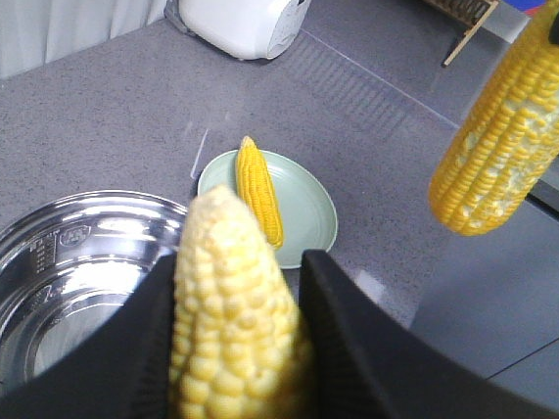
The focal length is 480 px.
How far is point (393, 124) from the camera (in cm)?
89.9
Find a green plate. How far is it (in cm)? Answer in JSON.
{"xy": [306, 208], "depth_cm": 67.2}
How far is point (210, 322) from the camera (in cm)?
8.6
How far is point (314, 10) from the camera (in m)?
1.131
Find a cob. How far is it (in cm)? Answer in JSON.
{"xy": [242, 350], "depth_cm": 8.3}
